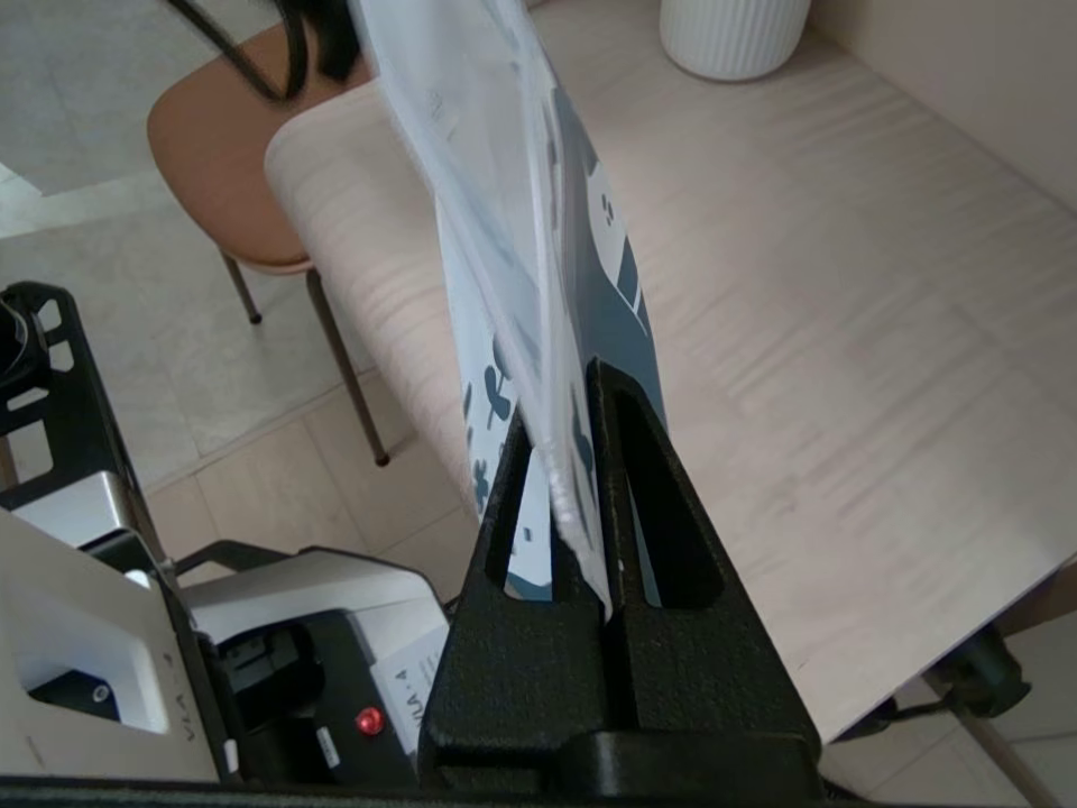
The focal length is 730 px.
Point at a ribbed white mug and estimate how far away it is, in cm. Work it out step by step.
Position in the image: (730, 37)
Edges: (662, 40), (798, 40)
Size in the image = 798 − 662 = 136 px
True size ≈ 8.4 cm
Distance = focal length × true size ÷ size in the image = 730 × 8.4 ÷ 136 = 45.1 cm
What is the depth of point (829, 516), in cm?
31.5
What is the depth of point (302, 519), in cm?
118.7
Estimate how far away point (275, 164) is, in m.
0.480
